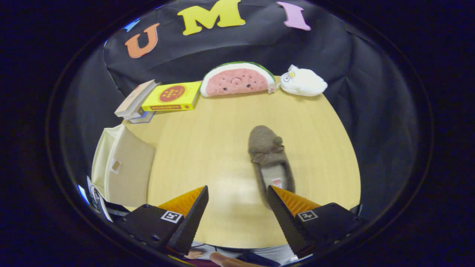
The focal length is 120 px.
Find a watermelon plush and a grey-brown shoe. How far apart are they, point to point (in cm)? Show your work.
Watermelon plush: pixel (237, 79), depth ≈ 39.7 cm
Grey-brown shoe: pixel (270, 159), depth ≈ 23.8 cm
Offset across the image ≈ 30.1 cm
Depth offset = 39.7 − 23.8 = 15.9 cm
Total distance = √(offset across the image² + depth offset²) = √(30.1² + 15.9²) = 34.0 cm
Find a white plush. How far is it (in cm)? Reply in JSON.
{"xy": [302, 83], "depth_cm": 37.5}
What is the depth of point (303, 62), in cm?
53.5
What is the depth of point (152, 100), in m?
0.426
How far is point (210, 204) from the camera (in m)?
0.241
